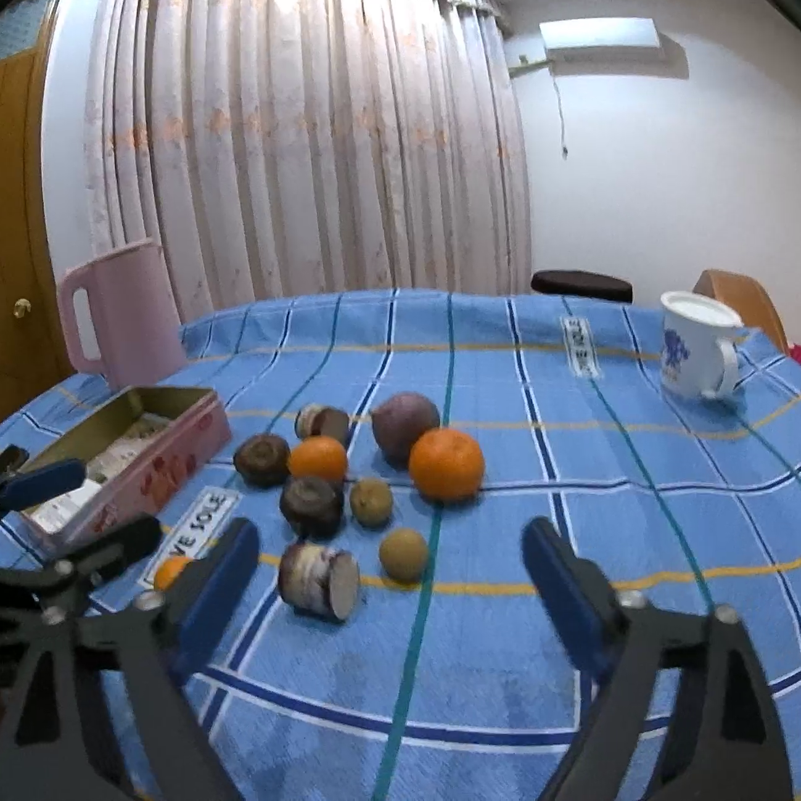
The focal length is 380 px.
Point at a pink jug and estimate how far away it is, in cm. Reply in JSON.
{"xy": [119, 314], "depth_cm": 42.5}
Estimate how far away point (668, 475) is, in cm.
21.6
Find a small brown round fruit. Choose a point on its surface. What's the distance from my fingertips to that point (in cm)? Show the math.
Where the fingertips would meet: at (391, 525), depth ≈ 12.9 cm
Small brown round fruit: at (403, 554), depth ≈ 17.8 cm
Ahead = object depth - fingertip depth = 17.8 - 12.9 = 4.9 cm
Right of the fingertips ≈ 0.6 cm
Down from the fingertips ≈ 2.9 cm
Straight-line distance = sqrt(ahead^2 + right^2 + down^2) = sqrt(4.9^2 + 0.6^2 + 2.9^2) = 5.7 cm
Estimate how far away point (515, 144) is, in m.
1.879
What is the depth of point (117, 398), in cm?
33.4
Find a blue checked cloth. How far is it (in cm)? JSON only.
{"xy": [523, 616], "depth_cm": 15.2}
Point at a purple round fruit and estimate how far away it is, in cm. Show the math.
Position in the image: (403, 424)
Edge pixels: (380, 450), (423, 395)
Size in pixels = sqrt((423 - 380)^2 + (450 - 395)^2) = 70 px
Real size ≈ 4.8 cm
Depth = focal length * real size / size in pixels = 380 * 4.8 / 70 = 26.1 cm
